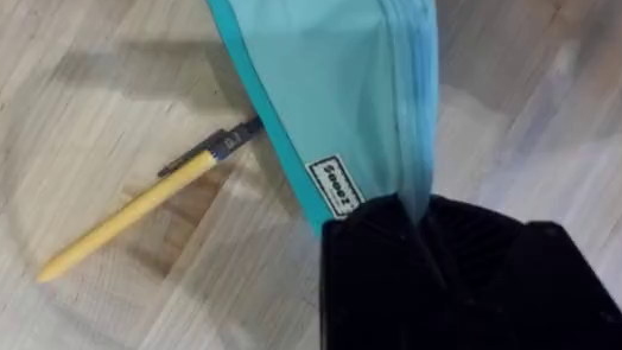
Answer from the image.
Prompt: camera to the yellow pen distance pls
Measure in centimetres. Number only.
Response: 23.6

